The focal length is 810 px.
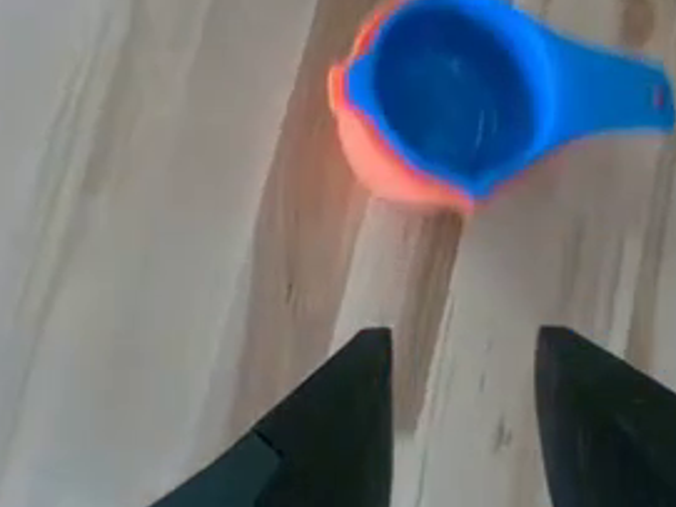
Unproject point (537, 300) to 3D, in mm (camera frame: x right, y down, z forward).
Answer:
(90, 21, 358)

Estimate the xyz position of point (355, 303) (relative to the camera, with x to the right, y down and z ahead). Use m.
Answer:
(0.008, 0.021, 0.344)

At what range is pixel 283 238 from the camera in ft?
1.12

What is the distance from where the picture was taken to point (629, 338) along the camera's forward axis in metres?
0.36

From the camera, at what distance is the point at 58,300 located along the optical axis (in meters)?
0.32

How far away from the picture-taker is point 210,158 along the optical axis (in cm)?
34.2

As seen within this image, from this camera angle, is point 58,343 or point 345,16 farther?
point 345,16

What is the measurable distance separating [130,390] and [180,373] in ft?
0.07

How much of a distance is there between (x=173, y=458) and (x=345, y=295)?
0.307 ft

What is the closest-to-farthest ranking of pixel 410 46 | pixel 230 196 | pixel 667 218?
pixel 410 46 < pixel 230 196 < pixel 667 218

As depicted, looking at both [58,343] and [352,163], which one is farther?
[352,163]

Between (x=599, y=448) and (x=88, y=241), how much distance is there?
27.9 centimetres

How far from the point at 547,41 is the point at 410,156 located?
0.07 meters

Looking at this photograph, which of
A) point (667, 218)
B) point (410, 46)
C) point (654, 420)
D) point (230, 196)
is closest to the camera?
point (654, 420)

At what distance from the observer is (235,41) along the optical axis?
1.149 ft

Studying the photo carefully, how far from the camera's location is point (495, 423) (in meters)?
0.35

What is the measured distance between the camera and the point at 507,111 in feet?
1.08

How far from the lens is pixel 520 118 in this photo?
32.3 centimetres

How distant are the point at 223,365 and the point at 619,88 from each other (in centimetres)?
19.6

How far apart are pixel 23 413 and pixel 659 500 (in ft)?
0.95

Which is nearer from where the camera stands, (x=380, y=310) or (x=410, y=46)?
(x=410, y=46)

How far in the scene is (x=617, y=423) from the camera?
0.08 metres

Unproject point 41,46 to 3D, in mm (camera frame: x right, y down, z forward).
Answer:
(-120, -85, 336)
